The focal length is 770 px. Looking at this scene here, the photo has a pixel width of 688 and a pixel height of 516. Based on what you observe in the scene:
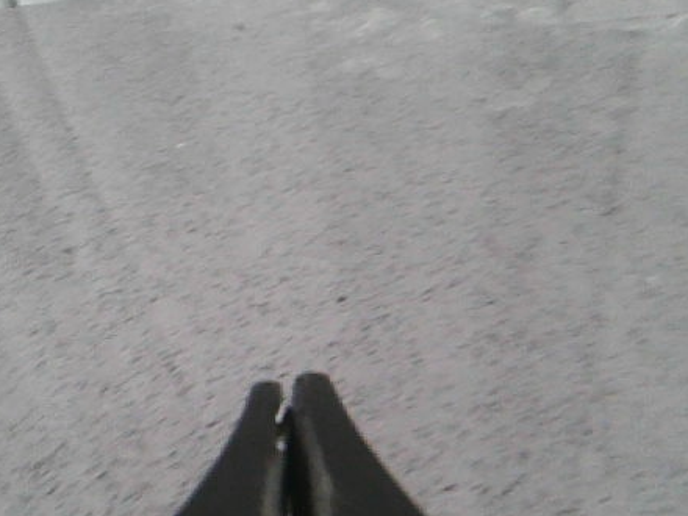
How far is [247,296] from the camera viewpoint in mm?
302

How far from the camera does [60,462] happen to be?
9.56 inches

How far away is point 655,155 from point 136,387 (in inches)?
9.97

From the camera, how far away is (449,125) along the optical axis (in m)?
0.40

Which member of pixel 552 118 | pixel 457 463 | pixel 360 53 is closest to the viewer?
pixel 457 463

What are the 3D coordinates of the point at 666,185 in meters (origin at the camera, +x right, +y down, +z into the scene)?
(0.139, -0.032, 0.345)

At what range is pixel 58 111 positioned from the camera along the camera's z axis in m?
0.45

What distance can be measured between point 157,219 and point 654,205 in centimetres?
21.5

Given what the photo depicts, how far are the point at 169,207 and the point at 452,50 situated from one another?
0.709 feet

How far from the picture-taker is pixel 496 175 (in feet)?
1.18

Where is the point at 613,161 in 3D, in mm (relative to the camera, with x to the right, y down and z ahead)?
(123, -44, 362)

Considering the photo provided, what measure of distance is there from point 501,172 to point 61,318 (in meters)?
0.20

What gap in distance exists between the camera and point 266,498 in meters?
0.08

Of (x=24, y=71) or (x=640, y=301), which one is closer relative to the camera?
(x=640, y=301)

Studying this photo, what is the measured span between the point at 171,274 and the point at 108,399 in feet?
0.22

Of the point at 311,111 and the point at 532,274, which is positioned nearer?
the point at 532,274

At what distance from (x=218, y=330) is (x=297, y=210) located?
0.08 meters

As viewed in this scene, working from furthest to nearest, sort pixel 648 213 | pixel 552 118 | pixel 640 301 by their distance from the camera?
pixel 552 118 → pixel 648 213 → pixel 640 301

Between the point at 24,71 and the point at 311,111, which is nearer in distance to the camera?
the point at 311,111

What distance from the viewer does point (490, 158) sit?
0.37 meters

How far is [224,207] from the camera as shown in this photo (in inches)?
13.92

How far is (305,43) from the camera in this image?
504 millimetres

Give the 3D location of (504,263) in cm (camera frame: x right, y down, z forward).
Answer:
(6.3, 0.2, 30.9)
